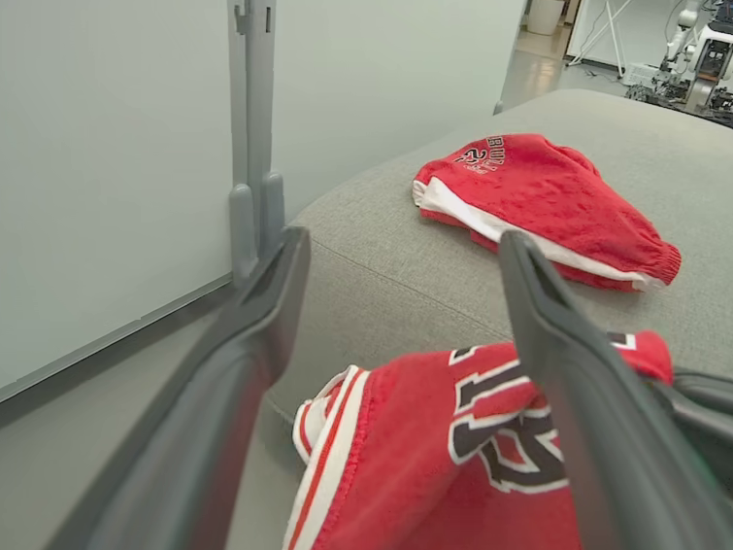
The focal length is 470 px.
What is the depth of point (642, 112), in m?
0.990
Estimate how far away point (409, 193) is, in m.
0.512
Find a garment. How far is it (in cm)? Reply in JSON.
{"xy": [516, 182], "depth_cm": 43.6}
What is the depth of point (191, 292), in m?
0.735
